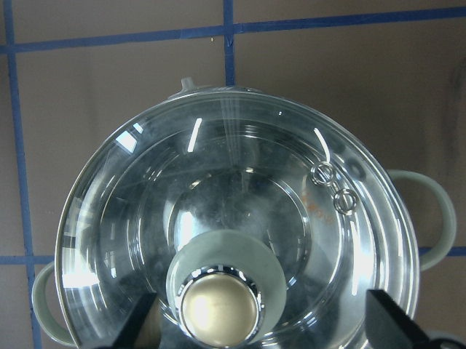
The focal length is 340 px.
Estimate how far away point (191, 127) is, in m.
0.251
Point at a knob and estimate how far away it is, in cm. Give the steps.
Position in the image: (219, 309)
Endpoints: (183, 298), (258, 321)
Apparent span = √((258 − 183)² + (321 − 298)²) = 78 px
True span ≈ 3.9 cm
Depth = focal length × true span / apparent span = 340 × 3.9 / 78 = 17.0 cm
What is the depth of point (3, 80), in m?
0.373
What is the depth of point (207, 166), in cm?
30.1
